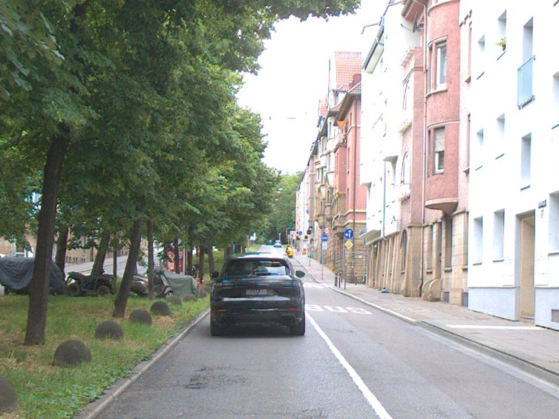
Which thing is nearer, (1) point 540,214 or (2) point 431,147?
(1) point 540,214

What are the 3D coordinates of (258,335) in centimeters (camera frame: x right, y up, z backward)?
(-44, -252, -2014)

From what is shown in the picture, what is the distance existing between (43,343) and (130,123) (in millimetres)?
3427

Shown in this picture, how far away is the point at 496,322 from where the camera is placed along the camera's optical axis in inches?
1020

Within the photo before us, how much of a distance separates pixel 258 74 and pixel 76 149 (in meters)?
12.4

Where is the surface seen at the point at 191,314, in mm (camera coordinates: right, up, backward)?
(-2342, -2666, -25580)

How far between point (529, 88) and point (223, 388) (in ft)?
55.1

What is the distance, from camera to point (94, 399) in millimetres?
9907

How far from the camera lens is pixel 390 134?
48.8 metres

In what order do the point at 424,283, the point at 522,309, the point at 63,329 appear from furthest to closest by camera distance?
the point at 424,283 → the point at 522,309 → the point at 63,329

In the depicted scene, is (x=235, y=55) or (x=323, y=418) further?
(x=235, y=55)

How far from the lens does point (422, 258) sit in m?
44.4

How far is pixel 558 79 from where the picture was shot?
23.5 metres

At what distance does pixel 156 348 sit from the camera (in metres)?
16.0

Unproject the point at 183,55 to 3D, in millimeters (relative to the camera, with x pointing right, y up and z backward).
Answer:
(-1661, 2561, -16982)

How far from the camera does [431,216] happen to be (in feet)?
141

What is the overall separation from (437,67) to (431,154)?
129 inches

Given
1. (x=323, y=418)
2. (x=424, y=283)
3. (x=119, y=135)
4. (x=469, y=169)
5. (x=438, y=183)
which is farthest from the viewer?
(x=424, y=283)

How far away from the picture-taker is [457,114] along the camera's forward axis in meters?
37.1

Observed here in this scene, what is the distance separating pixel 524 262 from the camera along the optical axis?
26.3m

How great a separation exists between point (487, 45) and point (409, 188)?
1588 centimetres

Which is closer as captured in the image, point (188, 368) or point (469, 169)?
point (188, 368)

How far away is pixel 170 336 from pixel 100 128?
4.92 meters
